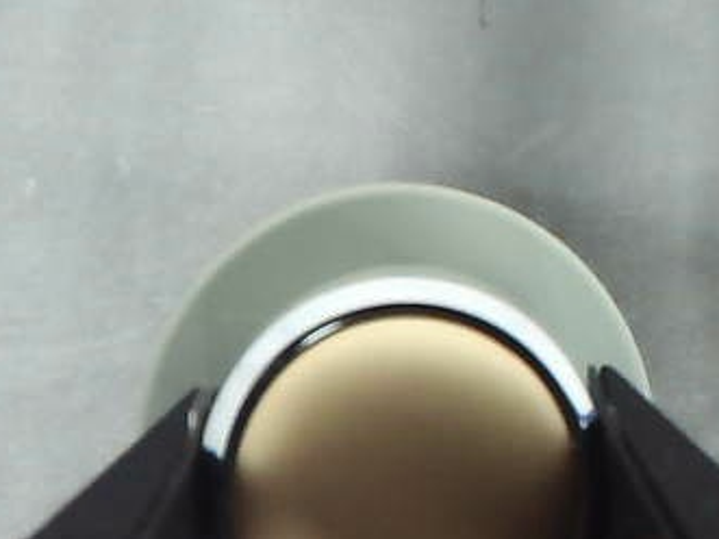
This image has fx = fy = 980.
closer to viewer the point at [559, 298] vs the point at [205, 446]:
The point at [205, 446].
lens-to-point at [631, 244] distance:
39.0 cm.
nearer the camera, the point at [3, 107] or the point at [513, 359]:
The point at [513, 359].
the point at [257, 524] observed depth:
10.1 cm.
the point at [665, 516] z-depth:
9.0 cm.
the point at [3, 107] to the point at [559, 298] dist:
24.3 cm.
